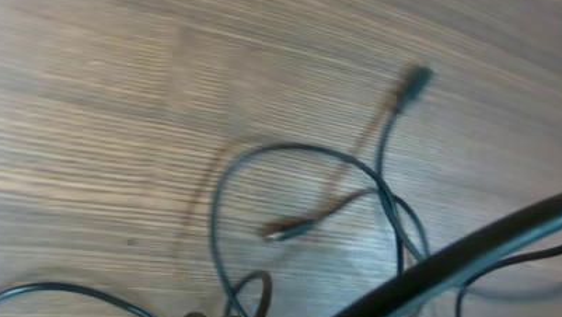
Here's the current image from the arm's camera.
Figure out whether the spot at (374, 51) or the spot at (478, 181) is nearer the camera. spot at (374, 51)
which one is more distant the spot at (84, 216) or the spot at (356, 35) spot at (356, 35)
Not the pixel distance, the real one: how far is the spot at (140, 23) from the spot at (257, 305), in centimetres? 16
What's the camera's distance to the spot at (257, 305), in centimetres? 25
